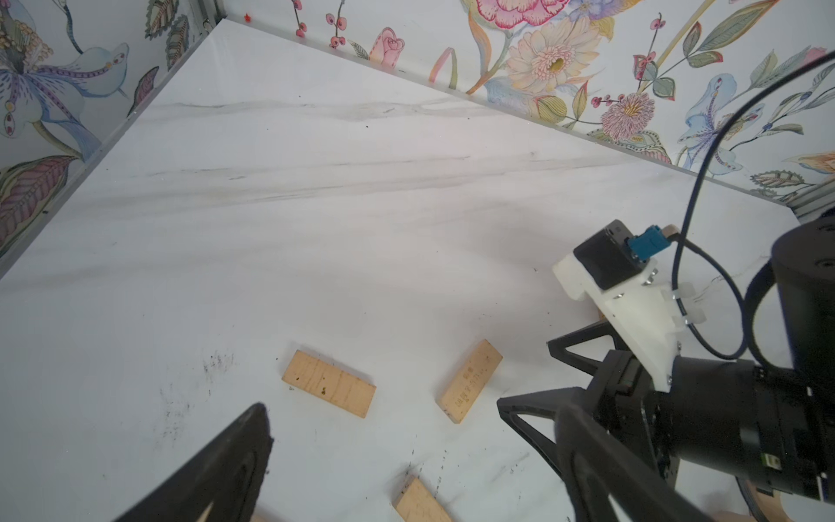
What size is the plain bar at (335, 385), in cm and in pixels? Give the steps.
Physical span ≈ 7.5 cm
Endpoints: (289, 364), (371, 402)
Span in pixels = √((371 - 289)² + (402 - 364)²) = 90 px
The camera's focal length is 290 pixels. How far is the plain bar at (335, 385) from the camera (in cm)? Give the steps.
Depth = focal length · physical span / span in pixels = 290 · 7.5 / 90 = 24.2 cm
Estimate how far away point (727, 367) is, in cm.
16.7
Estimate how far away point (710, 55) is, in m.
0.463
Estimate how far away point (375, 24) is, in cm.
46.9
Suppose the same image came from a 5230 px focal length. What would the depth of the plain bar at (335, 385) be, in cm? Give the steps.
Depth = focal length · physical span / span in pixels = 5230 · 7.5 / 90 = 435.8 cm
